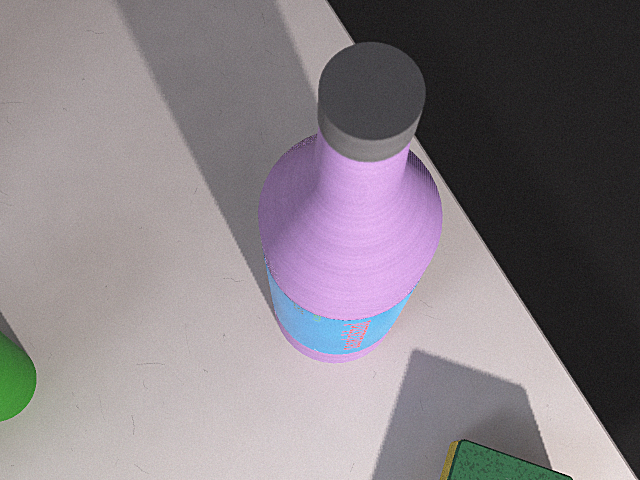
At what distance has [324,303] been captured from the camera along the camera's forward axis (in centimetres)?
34.1

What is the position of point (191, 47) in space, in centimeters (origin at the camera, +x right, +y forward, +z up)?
(-8.7, 56.9, 13.1)

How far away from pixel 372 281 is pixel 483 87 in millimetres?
1319

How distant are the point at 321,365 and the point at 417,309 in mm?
69

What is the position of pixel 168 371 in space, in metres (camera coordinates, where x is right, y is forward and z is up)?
(-0.092, 0.510, -0.080)

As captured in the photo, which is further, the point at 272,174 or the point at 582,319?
the point at 582,319

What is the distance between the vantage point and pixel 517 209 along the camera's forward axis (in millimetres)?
1511

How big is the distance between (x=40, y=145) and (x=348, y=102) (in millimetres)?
370

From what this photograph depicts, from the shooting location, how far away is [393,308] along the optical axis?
1.236 ft

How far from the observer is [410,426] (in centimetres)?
50.4

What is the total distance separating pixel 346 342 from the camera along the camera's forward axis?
0.432m

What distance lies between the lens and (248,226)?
53.6cm

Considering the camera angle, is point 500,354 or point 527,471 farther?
point 500,354

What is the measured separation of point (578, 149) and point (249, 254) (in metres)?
1.153

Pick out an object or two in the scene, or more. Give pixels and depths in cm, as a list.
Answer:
- bottle (351,209): 28.8 cm

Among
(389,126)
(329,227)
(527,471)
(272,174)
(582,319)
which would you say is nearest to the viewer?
(389,126)

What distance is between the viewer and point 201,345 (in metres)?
0.515

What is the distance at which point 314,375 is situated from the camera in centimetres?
51.1
